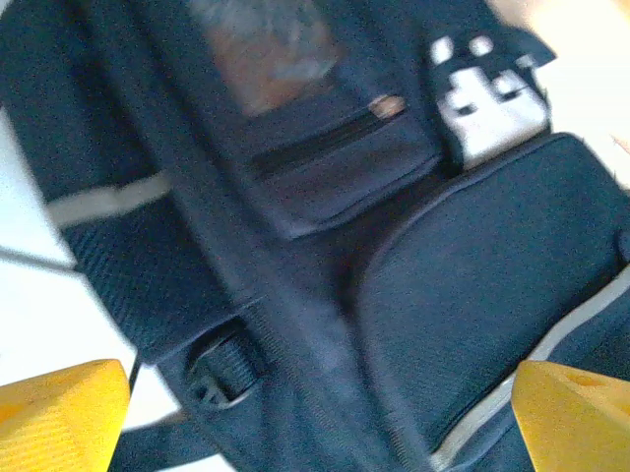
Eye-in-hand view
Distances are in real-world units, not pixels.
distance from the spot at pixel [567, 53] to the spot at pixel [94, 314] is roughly 583 mm
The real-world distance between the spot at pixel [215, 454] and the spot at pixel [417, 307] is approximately 141 mm.
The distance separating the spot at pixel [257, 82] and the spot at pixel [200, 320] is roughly 115 mm.
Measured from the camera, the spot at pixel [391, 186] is 204 mm away.
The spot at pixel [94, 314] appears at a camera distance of 200 mm.
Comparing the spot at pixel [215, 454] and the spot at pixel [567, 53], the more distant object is the spot at pixel [567, 53].
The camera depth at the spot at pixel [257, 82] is 187 mm.
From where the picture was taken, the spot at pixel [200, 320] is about 174 mm away.
